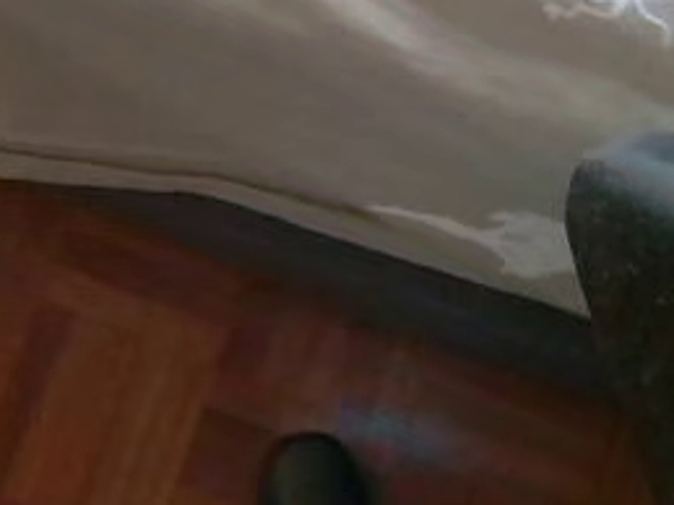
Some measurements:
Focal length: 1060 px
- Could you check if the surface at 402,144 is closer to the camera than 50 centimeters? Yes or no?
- Yes
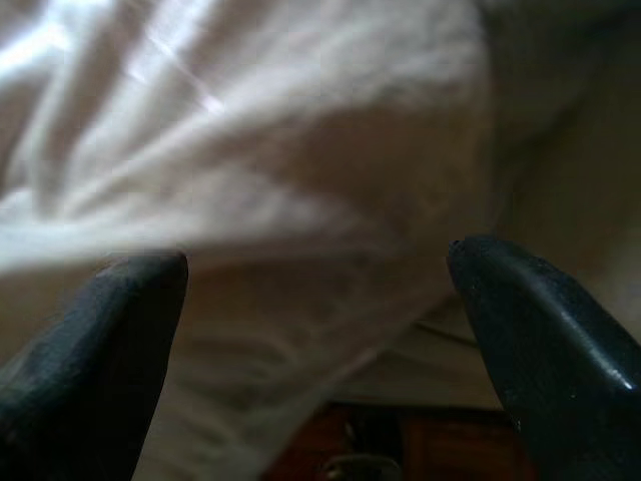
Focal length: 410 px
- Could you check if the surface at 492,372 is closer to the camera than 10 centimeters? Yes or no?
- Yes
